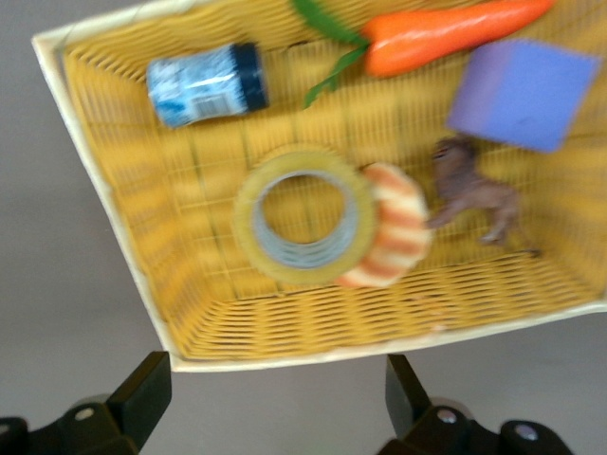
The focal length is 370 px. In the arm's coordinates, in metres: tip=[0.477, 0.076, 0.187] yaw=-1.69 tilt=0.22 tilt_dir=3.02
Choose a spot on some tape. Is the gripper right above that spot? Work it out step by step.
Tape: pixel (303, 216)
Where the gripper would land: (292, 226)
Gap right in the image ≈ 0.011 m
Gap up in the image ≈ 0.009 m
Image right, in the arm's axes = (cos(yaw), sin(yaw)) = (cos(-1.69), sin(-1.69)) = (-0.119, -0.993)
Image up, in the arm's axes = (-sin(yaw), cos(yaw)) = (0.993, -0.119)
Move = gap right · image right + gap up · image up = 0.011 · (-0.119, -0.993) + 0.009 · (0.993, -0.119) = (0.008, -0.012) m
Target = tip + move = (0.477, 0.076) + (0.008, -0.012) = (0.485, 0.064) m
Distance to move = √(0.008² + (-0.012)²) = 0.014 m
Lined up (within 0.02 m)? 0.014 < 0.02, so yes
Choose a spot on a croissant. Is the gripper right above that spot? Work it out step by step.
Croissant: pixel (394, 238)
Where the gripper would land: (292, 226)
Gap right in the image ≈ 0.085 m
Gap up in the image ≈ 0.001 m
Image right, in the arm's axes = (cos(yaw), sin(yaw)) = (cos(-1.69), sin(-1.69)) = (-0.119, -0.993)
Image up, in the arm's axes = (-sin(yaw), cos(yaw)) = (0.993, -0.119)
Move = gap right · image right + gap up · image up = 0.085 · (-0.119, -0.993) + 0.001 · (0.993, -0.119) = (-0.009, -0.085) m
Target = tip + move = (0.477, 0.076) + (-0.009, -0.085) = (0.468, -0.009) m
Distance to move = √((-0.009)² + (-0.085)²) = 0.085 m
Lined up (within 0.02 m)? 0.085 ≥ 0.02, so no
